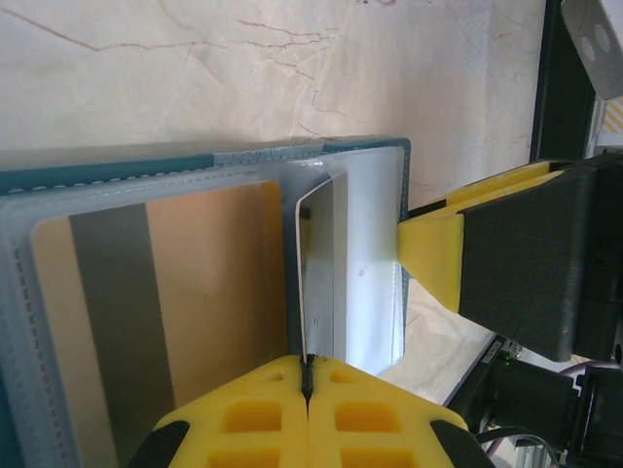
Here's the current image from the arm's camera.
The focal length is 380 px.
What distance is the thin silver-grey card located at (319, 264) from the camera at (cm)? A rough figure will do. Format: JSON
=> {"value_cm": 12}
What distance is the gold-yellow card located at (224, 292) from the camera at (cm)? A rough figure will do. Format: JSON
=> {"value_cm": 9}
What distance is point (440, 138) from the camera at (cm)? A rough figure will do. Format: JSON
=> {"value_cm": 19}
What distance is point (573, 341) from the camera at (cm)? A rough figure will do. Format: JSON
=> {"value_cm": 12}
